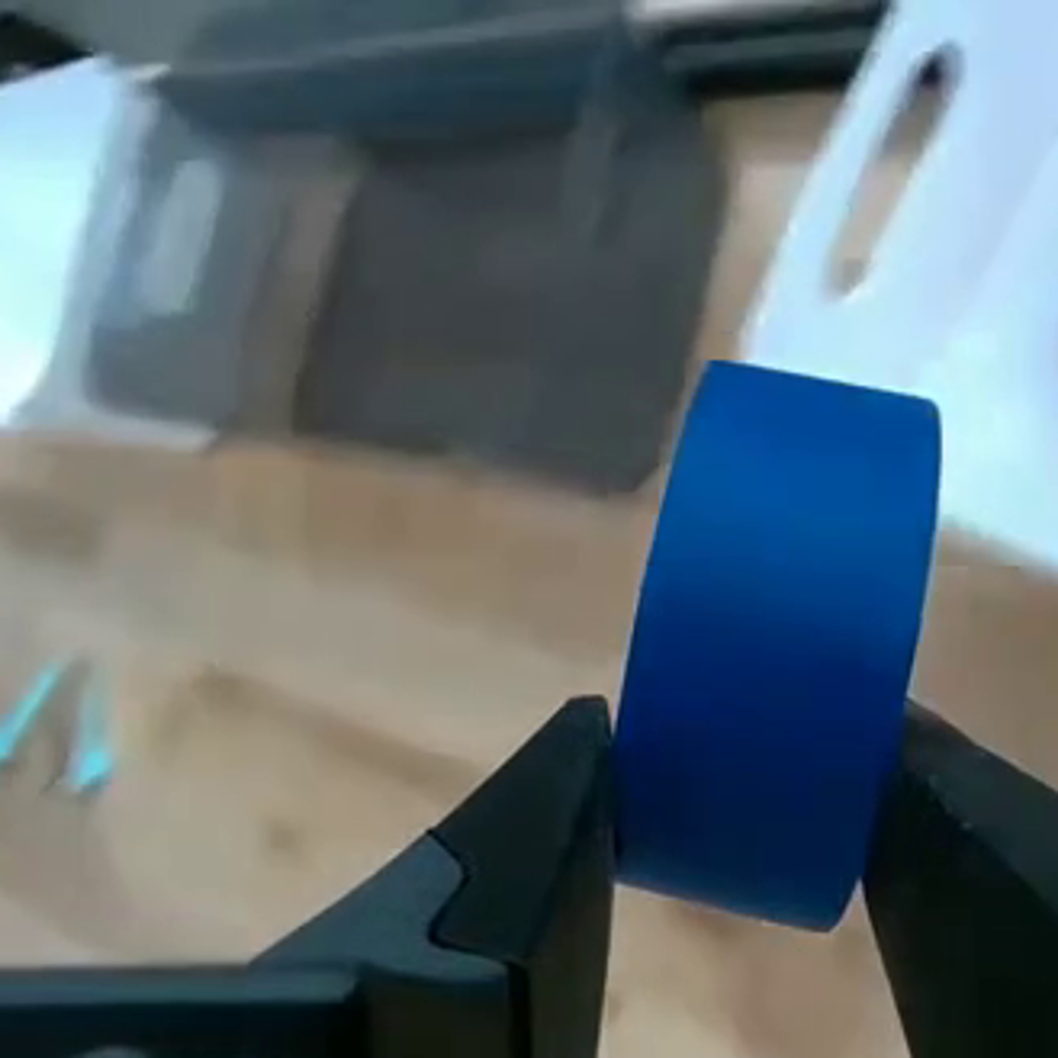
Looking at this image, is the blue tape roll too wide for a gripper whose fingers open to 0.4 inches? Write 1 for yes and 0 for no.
1
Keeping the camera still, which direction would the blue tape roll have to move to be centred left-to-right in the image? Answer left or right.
Left.
